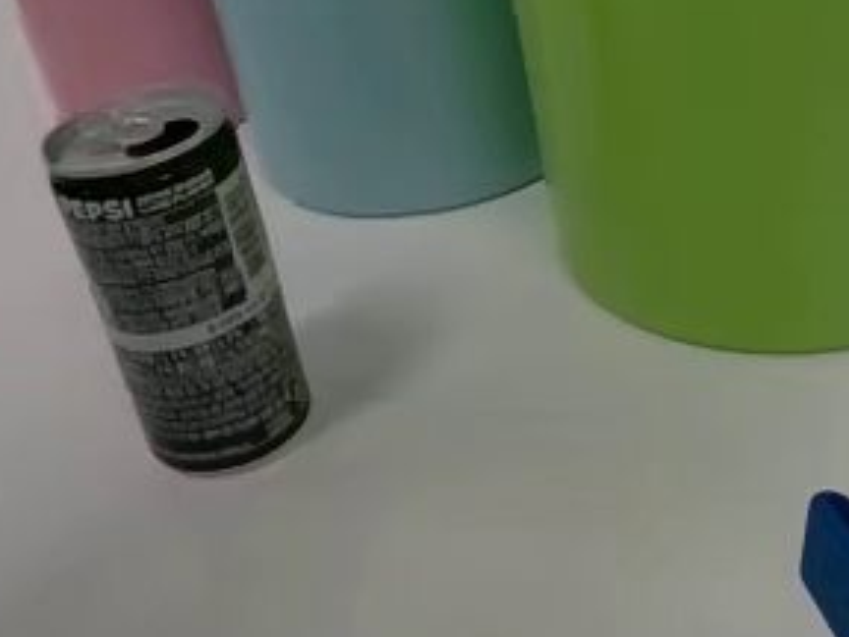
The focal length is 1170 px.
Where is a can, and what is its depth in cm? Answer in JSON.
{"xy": [166, 219], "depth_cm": 30.0}
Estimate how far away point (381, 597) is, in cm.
28.7
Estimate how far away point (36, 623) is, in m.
0.30
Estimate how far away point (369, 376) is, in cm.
36.8
